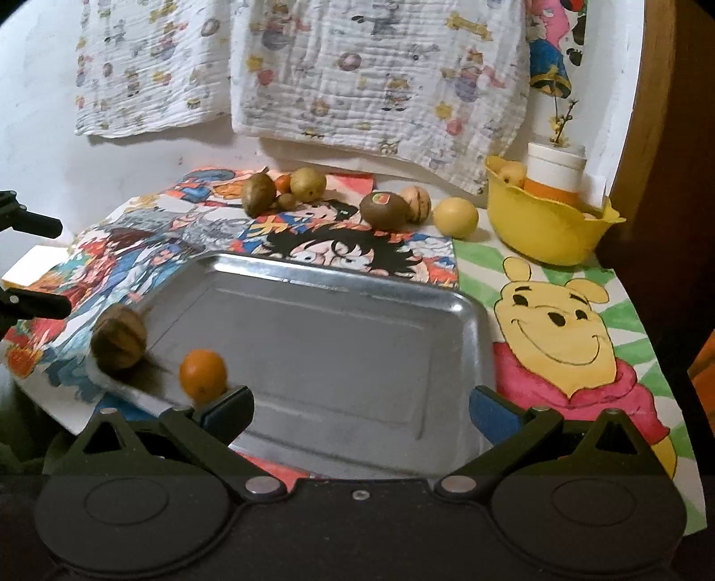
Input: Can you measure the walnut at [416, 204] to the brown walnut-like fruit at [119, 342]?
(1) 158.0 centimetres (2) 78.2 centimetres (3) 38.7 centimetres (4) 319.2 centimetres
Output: 3
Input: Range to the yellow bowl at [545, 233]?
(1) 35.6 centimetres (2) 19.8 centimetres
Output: 1
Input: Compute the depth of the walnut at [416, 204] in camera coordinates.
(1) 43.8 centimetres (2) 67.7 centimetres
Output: 1
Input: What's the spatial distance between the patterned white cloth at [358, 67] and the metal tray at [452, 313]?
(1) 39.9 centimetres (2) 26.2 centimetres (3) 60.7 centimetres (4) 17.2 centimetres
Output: 1
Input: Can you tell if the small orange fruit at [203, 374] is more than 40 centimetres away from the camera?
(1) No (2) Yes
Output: 1
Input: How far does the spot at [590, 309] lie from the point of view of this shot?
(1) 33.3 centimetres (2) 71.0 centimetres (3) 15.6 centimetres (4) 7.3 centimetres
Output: 1
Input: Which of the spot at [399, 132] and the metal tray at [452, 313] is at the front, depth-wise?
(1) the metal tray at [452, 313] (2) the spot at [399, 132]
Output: 1
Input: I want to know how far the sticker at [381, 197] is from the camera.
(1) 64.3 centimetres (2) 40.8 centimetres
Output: 2
